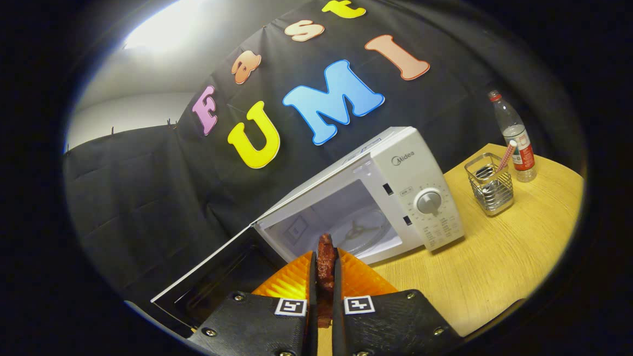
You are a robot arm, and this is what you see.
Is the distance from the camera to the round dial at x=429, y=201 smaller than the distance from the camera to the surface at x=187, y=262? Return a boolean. True
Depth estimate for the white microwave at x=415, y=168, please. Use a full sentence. From the lens, the white microwave at x=415, y=168 is about 0.216 m away.
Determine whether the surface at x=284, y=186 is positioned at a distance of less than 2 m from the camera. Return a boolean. True
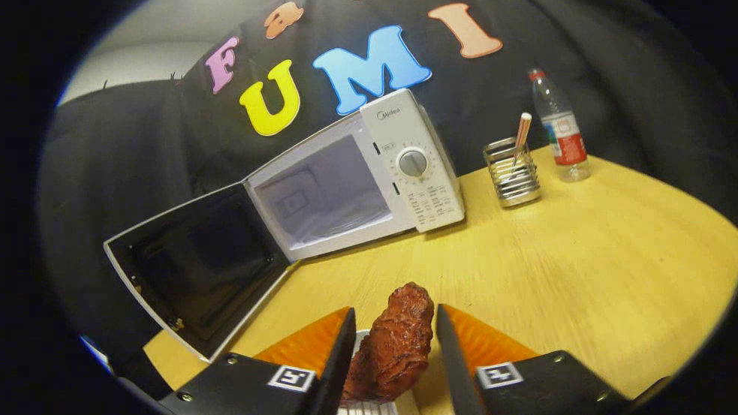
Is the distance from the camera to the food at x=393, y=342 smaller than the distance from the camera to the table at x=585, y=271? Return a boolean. True
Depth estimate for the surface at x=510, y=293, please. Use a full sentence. From the lens, the surface at x=510, y=293 is about 0.187 m away.
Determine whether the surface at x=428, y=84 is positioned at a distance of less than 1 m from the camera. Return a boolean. True
